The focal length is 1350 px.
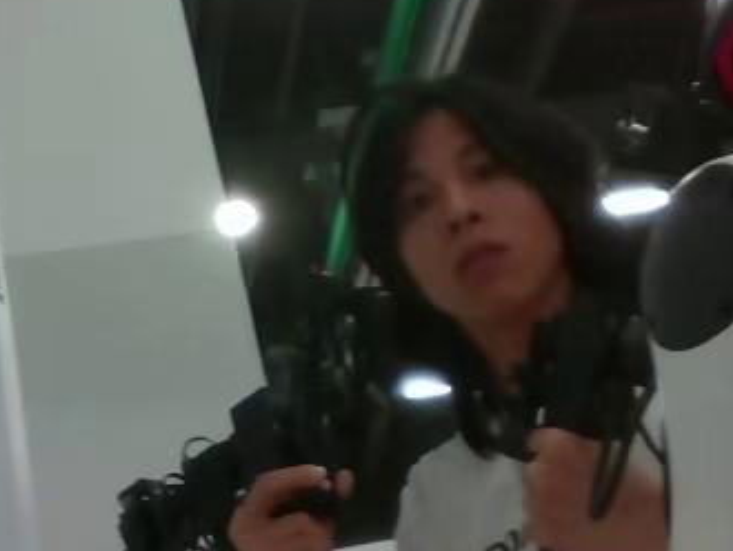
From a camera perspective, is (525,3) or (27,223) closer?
(27,223)

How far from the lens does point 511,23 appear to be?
431.9cm

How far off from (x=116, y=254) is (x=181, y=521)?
0.908m

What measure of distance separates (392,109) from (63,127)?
0.956 m

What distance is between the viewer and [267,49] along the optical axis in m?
4.294

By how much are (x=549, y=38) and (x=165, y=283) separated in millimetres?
2673

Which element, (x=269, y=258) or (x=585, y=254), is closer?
(x=585, y=254)

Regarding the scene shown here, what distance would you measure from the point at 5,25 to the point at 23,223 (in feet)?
1.184

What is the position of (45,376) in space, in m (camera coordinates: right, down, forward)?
(-0.428, 0.136, 1.784)

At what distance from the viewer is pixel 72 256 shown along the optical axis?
1877mm

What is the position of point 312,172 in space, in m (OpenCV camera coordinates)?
(-0.199, -0.382, 4.985)

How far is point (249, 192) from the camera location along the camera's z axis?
5038 millimetres

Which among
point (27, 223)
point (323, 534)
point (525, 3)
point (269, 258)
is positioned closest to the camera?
point (323, 534)

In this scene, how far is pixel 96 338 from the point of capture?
1824 millimetres

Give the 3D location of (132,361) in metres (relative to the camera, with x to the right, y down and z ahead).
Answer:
(-0.317, 0.117, 1.818)

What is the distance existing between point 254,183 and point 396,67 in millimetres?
1491

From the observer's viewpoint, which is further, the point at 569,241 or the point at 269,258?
the point at 269,258

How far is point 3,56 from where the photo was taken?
6.615 ft

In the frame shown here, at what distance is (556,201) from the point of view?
111.1 centimetres

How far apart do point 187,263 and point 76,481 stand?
1.165 feet

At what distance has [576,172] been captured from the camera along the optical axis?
1117 mm

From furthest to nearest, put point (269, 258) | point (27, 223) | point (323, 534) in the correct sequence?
point (269, 258) > point (27, 223) > point (323, 534)

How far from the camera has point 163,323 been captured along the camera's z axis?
6.082 ft
